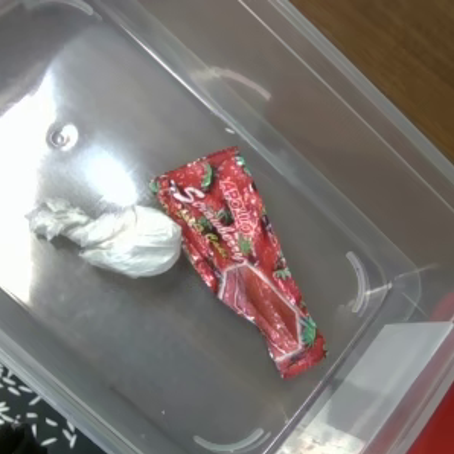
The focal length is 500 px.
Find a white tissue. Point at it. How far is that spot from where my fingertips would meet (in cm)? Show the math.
Where the fingertips would meet: at (280, 450), depth ~ 9.5 cm
White tissue: at (128, 241), depth ~ 24.5 cm
Forward = object depth - fingertip depth = 24.5 - 9.5 = 15.0 cm
Right of the fingertips ~ -7.6 cm
Down from the fingertips ~ -5.1 cm
Total distance = sqrt(forward**2 + right**2 + down**2) = sqrt(15.0**2 + (-7.6)**2 + (-5.1)**2) = 17.6 cm
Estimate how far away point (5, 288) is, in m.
0.259
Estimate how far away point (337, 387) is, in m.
0.287
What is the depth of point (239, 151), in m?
0.310
